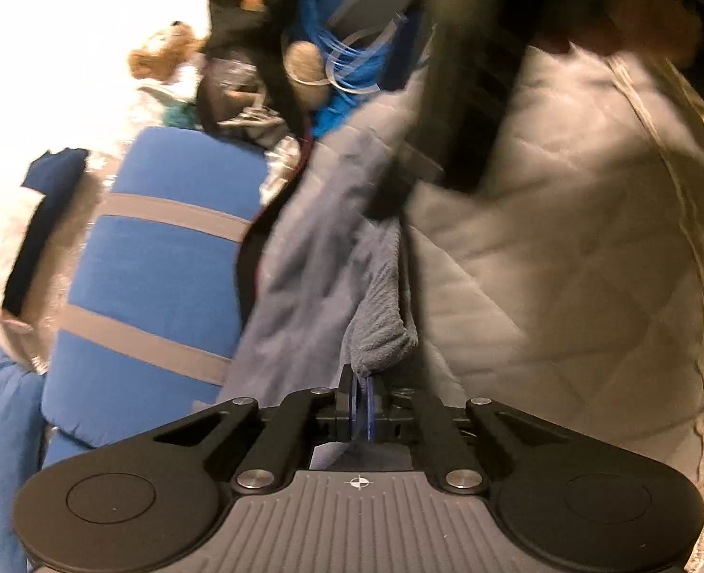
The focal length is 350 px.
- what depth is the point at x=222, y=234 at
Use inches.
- About 20.9 inches
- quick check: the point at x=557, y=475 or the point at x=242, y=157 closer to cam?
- The point at x=557, y=475
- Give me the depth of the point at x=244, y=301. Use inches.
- About 18.9 inches
